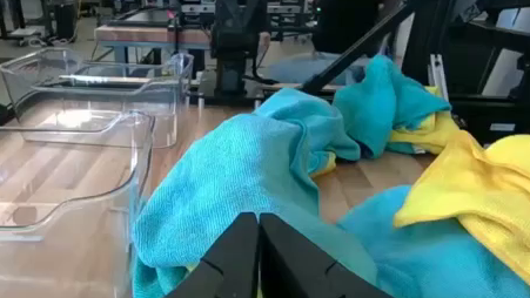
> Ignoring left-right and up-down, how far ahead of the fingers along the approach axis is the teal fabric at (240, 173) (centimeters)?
Around 17 cm forward.
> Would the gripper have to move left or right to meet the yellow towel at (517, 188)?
I'm going with right.
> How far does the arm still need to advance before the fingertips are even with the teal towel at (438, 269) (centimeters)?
16 cm from the fingertips.
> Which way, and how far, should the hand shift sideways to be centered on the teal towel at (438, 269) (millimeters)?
My estimate is 157 mm to the right.
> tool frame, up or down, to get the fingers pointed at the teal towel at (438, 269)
Shift down.
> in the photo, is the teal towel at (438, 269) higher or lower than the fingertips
In the photo, the teal towel at (438, 269) appears lower than the fingertips.
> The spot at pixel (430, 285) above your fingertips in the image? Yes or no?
No.
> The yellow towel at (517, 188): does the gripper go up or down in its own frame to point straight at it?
Move the gripper down.
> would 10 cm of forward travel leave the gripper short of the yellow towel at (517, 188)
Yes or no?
Yes
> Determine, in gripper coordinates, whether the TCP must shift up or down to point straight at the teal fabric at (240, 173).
Move the gripper down.
